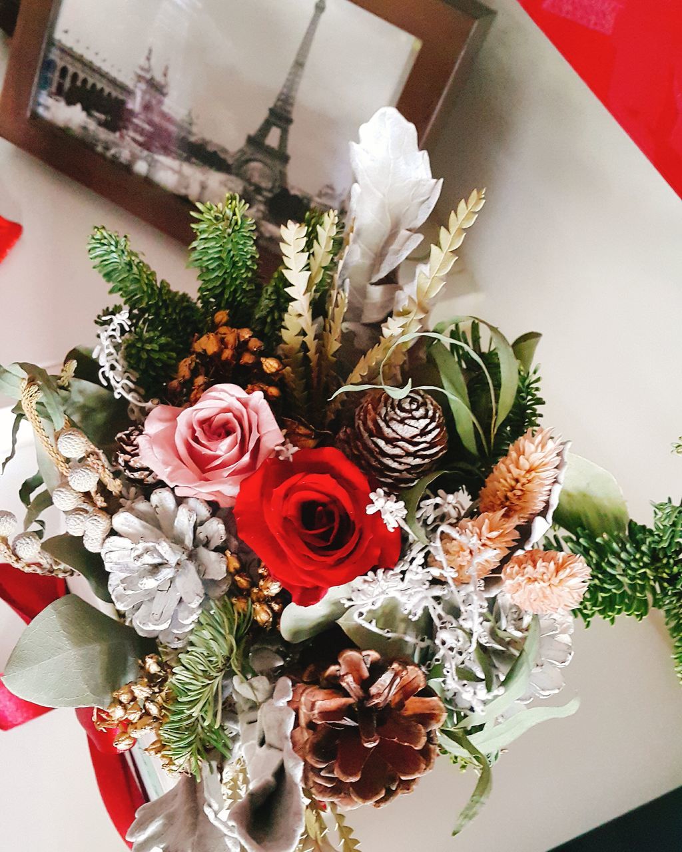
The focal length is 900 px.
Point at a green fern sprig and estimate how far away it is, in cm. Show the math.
Pixel: (204, 687)
Edges: (182, 767), (226, 597)
Span in pixels = sqrt((226 - 182)^2 + (767 - 597)^2) = 176 px
Physical span: about 6.4 cm
Distance = focal length * physical span / span in pixels = 900 * 6.4 / 176 = 32.7 cm
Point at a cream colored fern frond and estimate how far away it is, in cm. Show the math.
Pixel: (423, 289)
Edges: (358, 383), (484, 191)
Span in pixels = sqrt((484 - 358)^2 + (383 - 191)^2) = 230 px
Physical span: about 8.5 cm
Distance = focal length * physical span / span in pixels = 900 * 8.5 / 230 = 33.3 cm
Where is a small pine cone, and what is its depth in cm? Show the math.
Pixel: (365, 729)
Edges: (322, 799), (407, 663)
Span in pixels = sqrt((407 - 322)^2 + (799 - 663)^2) = 160 px
Physical span: about 5.5 cm
Distance = focal length * physical span / span in pixels = 900 * 5.5 / 160 = 30.9 cm
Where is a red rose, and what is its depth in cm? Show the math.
Pixel: (313, 522)
Edges: (248, 478), (391, 566)
Span in pixels = sqrt((391 - 248)^2 + (566 - 478)^2) = 168 px
Physical span: about 5.8 cm
Distance = focal length * physical span / span in pixels = 900 * 5.8 / 168 = 31.1 cm
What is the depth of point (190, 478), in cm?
32.4
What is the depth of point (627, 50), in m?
0.380
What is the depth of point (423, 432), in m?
0.337
